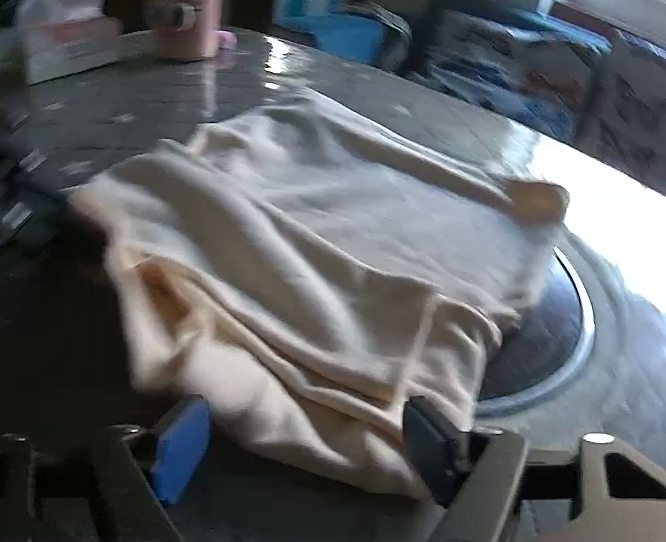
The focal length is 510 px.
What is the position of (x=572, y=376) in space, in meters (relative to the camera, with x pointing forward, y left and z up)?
(0.247, -0.129, -0.055)

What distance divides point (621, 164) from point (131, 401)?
65.74 inches

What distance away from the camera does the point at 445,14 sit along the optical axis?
5.575ft

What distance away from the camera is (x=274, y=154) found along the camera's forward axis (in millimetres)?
372

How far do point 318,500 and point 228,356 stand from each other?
0.066 metres

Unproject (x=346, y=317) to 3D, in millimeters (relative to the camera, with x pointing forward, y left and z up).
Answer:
(244, -7, -22)

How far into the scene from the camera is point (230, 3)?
2.513 m

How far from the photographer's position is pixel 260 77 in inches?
21.52

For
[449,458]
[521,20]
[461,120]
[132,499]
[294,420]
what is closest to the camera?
[132,499]

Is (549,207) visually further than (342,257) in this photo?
Yes

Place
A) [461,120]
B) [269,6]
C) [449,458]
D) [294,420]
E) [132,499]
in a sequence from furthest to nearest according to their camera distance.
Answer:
1. [269,6]
2. [461,120]
3. [294,420]
4. [449,458]
5. [132,499]

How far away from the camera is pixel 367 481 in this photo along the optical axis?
0.566ft

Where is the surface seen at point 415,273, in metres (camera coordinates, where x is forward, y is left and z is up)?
(0.294, -0.048, -0.001)

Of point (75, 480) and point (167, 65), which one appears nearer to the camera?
point (75, 480)

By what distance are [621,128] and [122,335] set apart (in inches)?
66.28

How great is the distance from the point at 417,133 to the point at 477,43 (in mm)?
1405

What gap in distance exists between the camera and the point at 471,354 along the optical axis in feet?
0.759

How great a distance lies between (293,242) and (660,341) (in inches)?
9.59

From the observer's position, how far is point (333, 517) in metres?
0.169

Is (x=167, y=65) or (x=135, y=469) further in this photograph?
(x=167, y=65)

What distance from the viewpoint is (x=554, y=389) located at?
23.8 centimetres

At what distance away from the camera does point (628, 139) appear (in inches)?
56.20

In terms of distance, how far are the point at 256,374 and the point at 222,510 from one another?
0.055 meters
